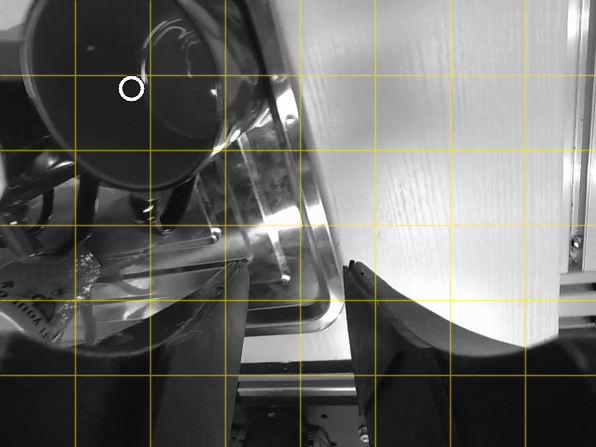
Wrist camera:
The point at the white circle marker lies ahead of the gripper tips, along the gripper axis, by 11.1 cm.
